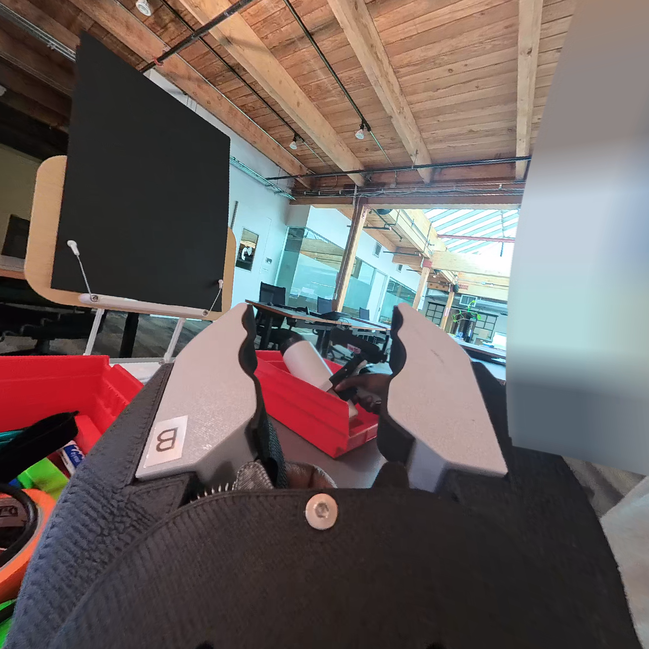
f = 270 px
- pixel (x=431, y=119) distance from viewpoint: 11 feet
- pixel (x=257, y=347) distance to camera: 13 feet
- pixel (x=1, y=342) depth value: 7 feet
